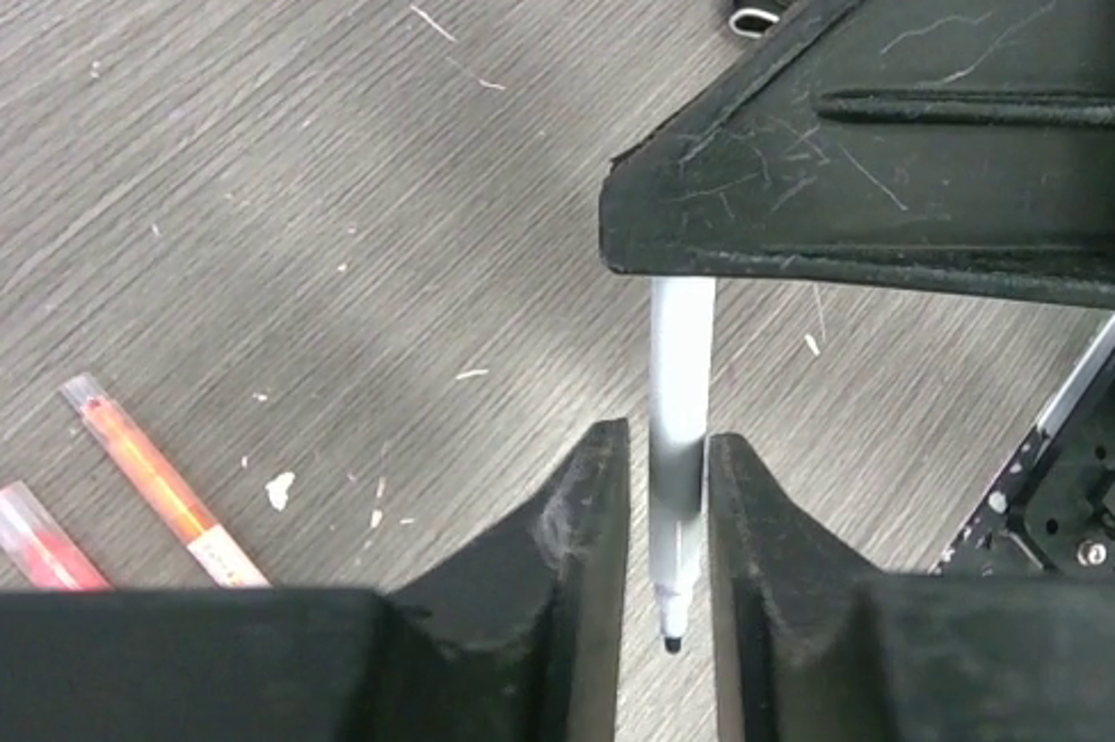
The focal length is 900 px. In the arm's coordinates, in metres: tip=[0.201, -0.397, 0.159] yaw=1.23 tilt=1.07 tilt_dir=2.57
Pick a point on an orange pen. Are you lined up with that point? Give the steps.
Orange pen: at (126, 444)
Going straight down, the gripper lands at: (659, 436)
Error right in the image: about -0.098 m
Error up in the image: about -0.001 m
Image right, in the arm's axes = (cos(yaw), sin(yaw)) = (cos(1.23), sin(1.23)) = (0.334, 0.942)
Image up, in the arm's axes = (-sin(yaw), cos(yaw)) = (-0.942, 0.334)
Move = error right * image right + error up * image up = -0.098 * (0.334, 0.942) + (-0.001) * (-0.942, 0.334) = (-0.032, -0.093) m
Goal = tip + move = (0.201, -0.397) + (-0.032, -0.093) = (0.169, -0.490) m
Length of the move = sqrt((-0.032)^2 + (-0.093)^2) = 0.098 m
Lined up (within 0.02 m)? 0.098 >= 0.02, so no
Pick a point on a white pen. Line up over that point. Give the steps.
White pen: at (684, 302)
Going straight down, the gripper lands at: (659, 436)
Error right in the image: about -0.005 m, after correcting for the viewing angle (in raw pixels, the point is right of the landing spot)
Error up in the image: about 0.020 m
Image right, in the arm's axes = (cos(yaw), sin(yaw)) = (cos(1.23), sin(1.23)) = (0.334, 0.942)
Image up, in the arm's axes = (-sin(yaw), cos(yaw)) = (-0.942, 0.334)
Move = error right * image right + error up * image up = -0.005 * (0.334, 0.942) + 0.020 * (-0.942, 0.334) = (-0.021, 0.002) m
Goal = tip + move = (0.201, -0.397) + (-0.021, 0.002) = (0.180, -0.395) m
Length of the move = sqrt((-0.021)^2 + 0.002^2) = 0.021 m
Lined up before moving (within 0.02 m)? 0.021 >= 0.02, so no
